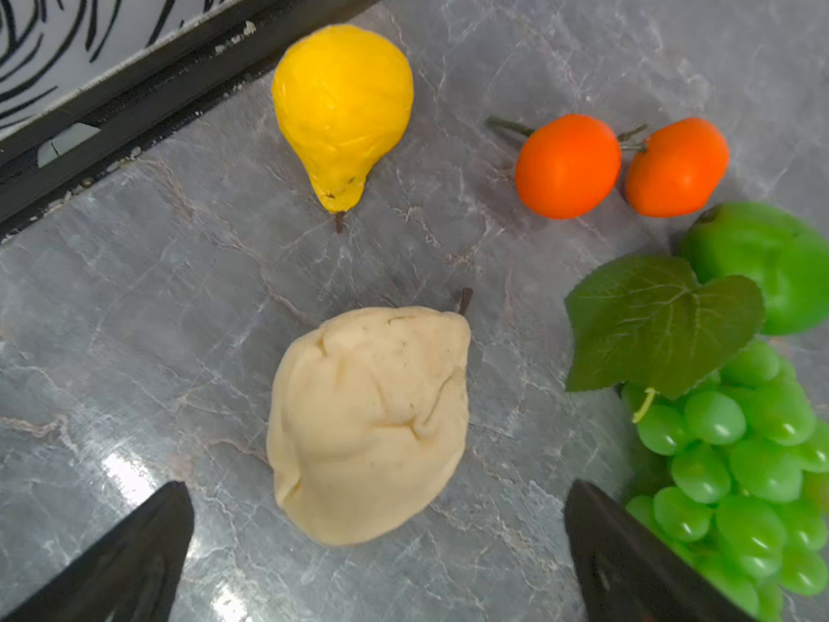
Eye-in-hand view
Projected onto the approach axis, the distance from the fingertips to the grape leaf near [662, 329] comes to 71mm.
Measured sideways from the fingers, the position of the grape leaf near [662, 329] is 116mm right.
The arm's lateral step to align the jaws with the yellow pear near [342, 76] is 11mm left.
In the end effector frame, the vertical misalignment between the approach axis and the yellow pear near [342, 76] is 83mm up.
